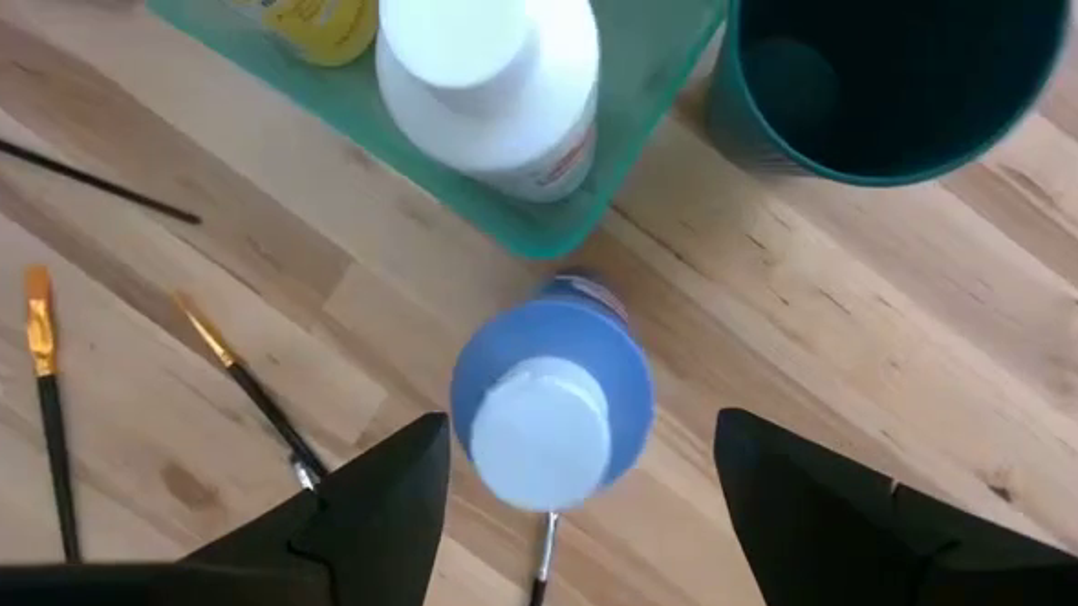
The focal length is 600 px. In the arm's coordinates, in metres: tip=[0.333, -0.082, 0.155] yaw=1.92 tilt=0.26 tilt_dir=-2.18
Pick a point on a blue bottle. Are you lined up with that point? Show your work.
Blue bottle: pixel (553, 396)
Spot straight below the gripper: (595, 422)
Gap right in the picture ≈ -0.008 m
Gap up in the picture ≈ 0.005 m
Picture right, in the arm's axes = (cos(yaw), sin(yaw)) = (cos(1.92), sin(1.92)) = (-0.342, 0.940)
Picture up, in the arm's axes = (-sin(yaw), cos(yaw)) = (-0.940, -0.342)
Move = gap right × picture right + gap up × picture up = -0.008 × (-0.342, 0.940) + 0.005 × (-0.940, -0.342) = (-0.002, -0.009) m
Goal = tip + move = (0.333, -0.082) + (-0.002, -0.009) = (0.331, -0.091) m
Distance to move = √((-0.002)² + (-0.009)²) = 0.009 m
Lined up (within 0.02 m)? 0.009 < 0.02, so yes
